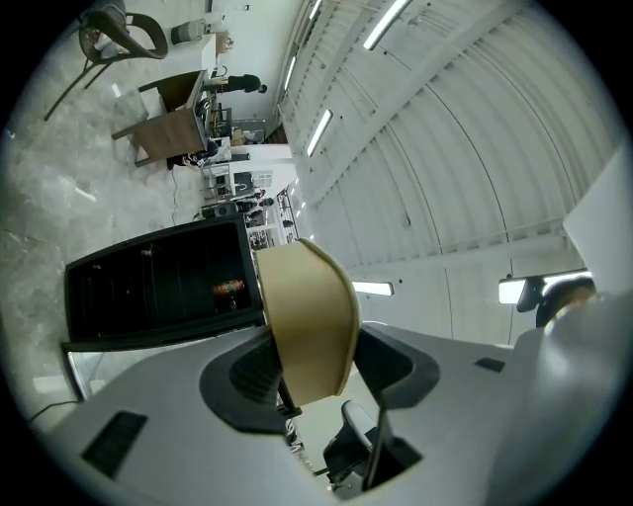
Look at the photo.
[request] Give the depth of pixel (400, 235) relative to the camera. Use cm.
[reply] I'd estimate 178.9 cm.
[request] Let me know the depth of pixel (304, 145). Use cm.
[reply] It's 358.2 cm away.
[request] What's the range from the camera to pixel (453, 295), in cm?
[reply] Around 124.5 cm.
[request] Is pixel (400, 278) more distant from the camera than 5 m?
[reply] No.
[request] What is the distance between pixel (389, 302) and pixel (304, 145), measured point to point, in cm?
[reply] Estimated: 422.8 cm.
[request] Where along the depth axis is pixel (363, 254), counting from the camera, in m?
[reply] Pixel (363, 254) sits about 2.537 m away.
